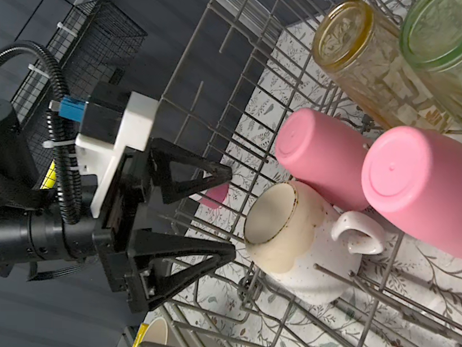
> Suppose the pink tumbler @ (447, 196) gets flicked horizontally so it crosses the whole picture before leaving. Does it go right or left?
Left
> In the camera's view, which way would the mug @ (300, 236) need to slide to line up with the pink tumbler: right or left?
Right
